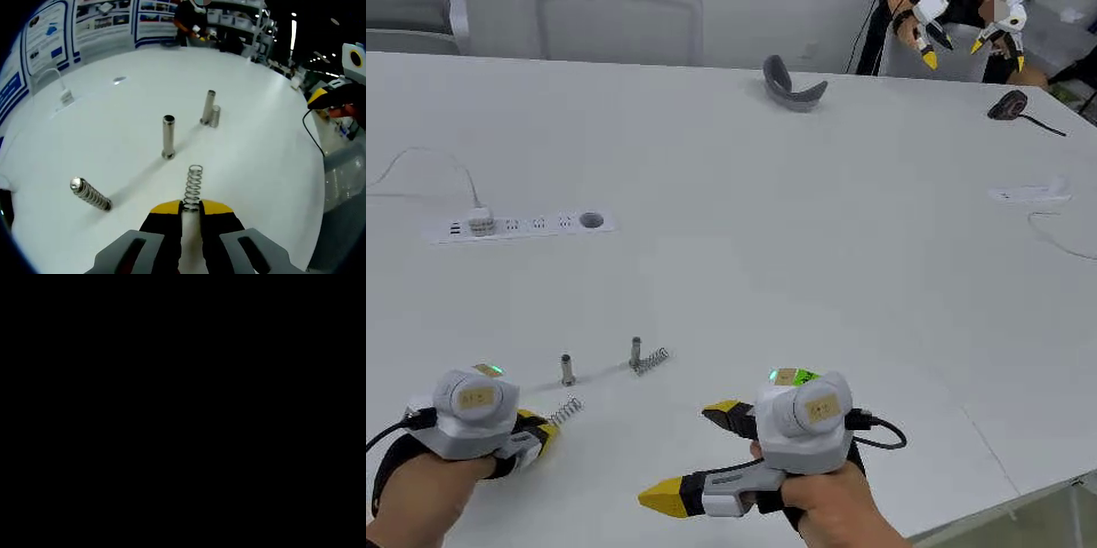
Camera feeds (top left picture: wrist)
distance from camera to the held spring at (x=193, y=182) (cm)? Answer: 13.7 cm
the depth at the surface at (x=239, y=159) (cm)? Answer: 16.4 cm
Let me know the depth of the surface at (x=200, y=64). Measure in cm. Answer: 50.1 cm
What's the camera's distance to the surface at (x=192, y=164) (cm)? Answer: 15.4 cm
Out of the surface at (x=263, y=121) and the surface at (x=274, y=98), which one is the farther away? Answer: the surface at (x=274, y=98)
